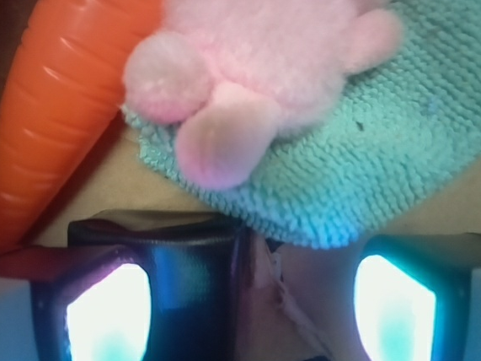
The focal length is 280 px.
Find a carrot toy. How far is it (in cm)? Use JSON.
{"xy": [97, 7], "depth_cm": 5.7}
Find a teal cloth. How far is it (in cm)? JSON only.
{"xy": [412, 121], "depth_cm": 6.3}
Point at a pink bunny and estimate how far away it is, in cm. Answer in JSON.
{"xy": [254, 51], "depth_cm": 5.3}
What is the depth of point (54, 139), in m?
0.063
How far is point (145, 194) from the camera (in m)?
0.083
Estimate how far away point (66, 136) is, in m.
0.064
